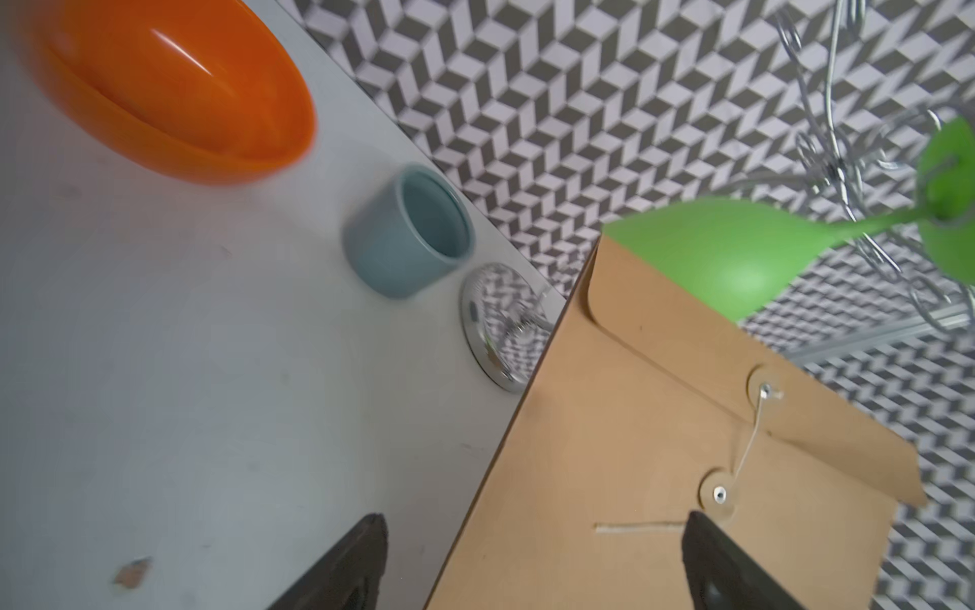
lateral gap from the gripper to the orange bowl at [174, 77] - left by 22.4 cm
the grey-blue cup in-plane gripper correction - left by 7.9 cm; up by 2.2 cm
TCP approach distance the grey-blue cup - 20.2 cm
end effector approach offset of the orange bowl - 21.0 cm
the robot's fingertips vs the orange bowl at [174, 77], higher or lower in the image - lower
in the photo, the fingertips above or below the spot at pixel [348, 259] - below
